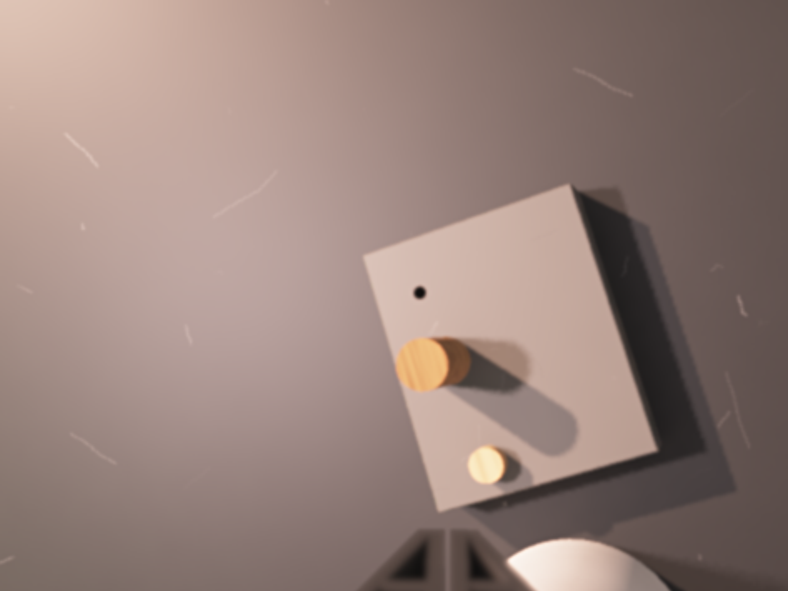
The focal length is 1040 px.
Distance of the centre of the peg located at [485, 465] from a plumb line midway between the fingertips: 38 mm
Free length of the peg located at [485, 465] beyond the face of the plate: 7 mm
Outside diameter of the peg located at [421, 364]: 15 mm
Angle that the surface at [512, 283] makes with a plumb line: 90 deg
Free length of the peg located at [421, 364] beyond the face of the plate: 29 mm
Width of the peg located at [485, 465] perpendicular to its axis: 10 mm
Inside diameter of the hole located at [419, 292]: 4 mm
